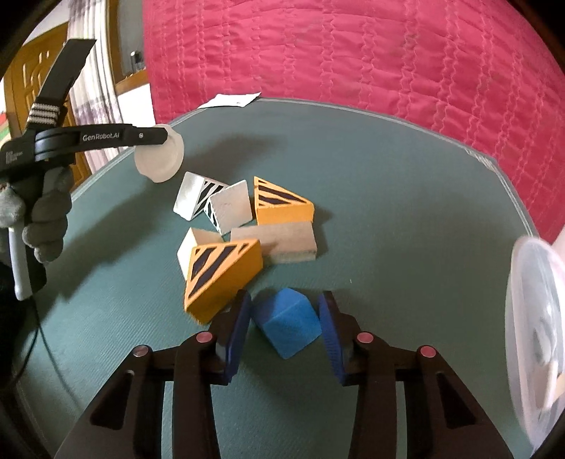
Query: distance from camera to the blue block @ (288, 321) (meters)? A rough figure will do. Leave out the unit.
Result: 0.11
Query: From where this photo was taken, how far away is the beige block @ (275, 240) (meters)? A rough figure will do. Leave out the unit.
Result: 0.15
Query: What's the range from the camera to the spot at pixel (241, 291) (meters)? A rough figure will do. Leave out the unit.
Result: 0.11
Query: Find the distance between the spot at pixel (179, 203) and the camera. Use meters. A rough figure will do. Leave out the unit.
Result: 0.19
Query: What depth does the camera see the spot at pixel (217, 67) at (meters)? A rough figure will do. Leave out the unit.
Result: 0.49
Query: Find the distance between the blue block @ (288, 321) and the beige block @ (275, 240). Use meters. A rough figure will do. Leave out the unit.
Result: 0.06
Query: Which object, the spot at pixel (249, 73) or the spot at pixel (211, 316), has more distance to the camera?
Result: spot at pixel (249, 73)
